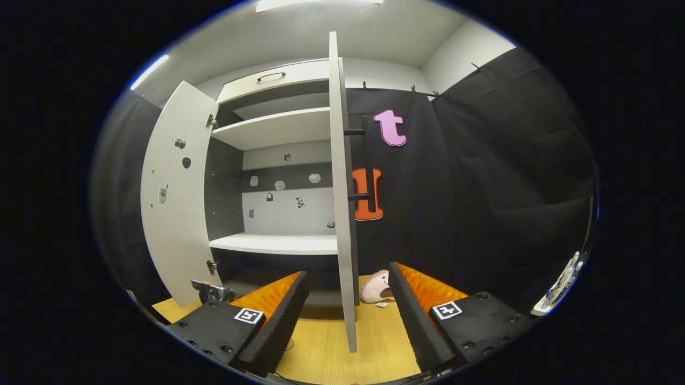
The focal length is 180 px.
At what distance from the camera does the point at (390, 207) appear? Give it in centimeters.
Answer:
around 81.6 cm
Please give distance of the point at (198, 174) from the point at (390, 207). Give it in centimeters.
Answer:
around 82.6 cm
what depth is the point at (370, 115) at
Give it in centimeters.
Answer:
around 82.4 cm
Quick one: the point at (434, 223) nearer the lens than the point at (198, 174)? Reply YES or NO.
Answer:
NO
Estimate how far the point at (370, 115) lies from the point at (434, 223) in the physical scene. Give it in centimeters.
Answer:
around 73.9 cm
